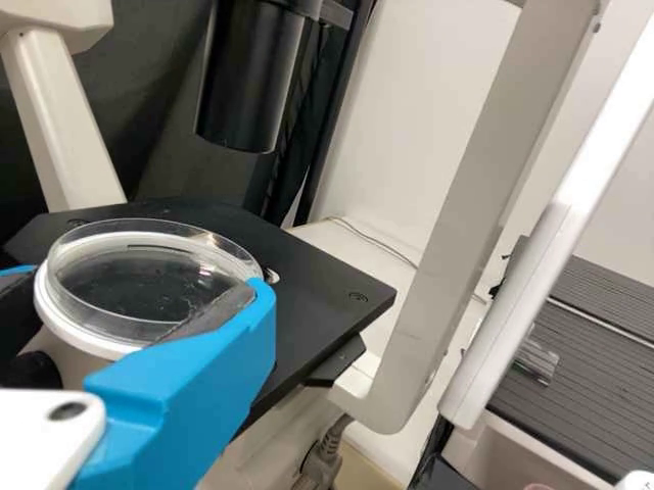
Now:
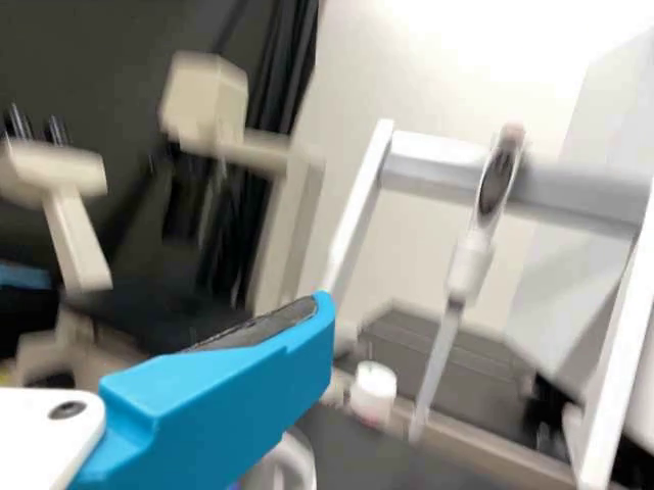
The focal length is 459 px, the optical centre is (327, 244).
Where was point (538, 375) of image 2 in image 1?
out of view
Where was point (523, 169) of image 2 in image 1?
out of view
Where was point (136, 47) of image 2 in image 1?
out of view
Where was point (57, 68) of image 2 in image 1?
out of view
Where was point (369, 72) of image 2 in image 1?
out of view
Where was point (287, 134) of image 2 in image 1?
out of view
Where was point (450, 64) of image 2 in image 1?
out of view
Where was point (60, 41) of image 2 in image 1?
out of view
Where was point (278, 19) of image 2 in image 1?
out of view
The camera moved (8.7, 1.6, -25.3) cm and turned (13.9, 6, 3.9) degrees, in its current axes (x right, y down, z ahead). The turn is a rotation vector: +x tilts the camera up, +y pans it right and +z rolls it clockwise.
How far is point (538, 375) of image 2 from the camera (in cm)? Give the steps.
Match in image 1: out of view, so can't triangulate
Depth by eye ≈ 61.2 cm
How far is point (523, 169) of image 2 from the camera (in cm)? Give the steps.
Match in image 1: out of view, so can't triangulate
Depth by eye ≈ 43.6 cm
